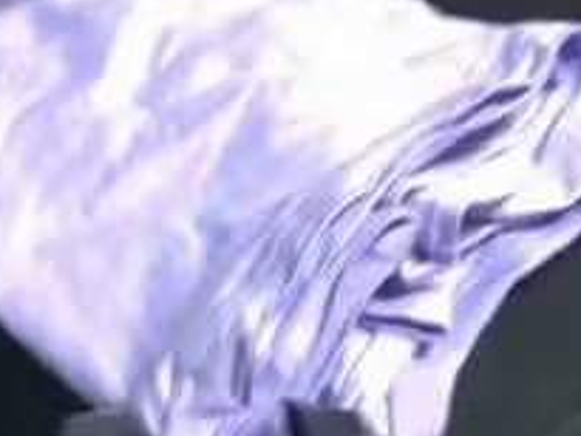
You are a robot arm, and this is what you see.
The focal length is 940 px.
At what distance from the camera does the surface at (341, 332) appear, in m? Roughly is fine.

0.25

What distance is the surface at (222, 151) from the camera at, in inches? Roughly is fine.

12

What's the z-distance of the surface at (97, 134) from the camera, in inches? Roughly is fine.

12

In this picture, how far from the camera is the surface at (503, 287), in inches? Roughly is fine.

11

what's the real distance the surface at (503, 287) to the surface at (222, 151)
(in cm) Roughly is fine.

9

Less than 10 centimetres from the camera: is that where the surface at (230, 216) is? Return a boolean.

false

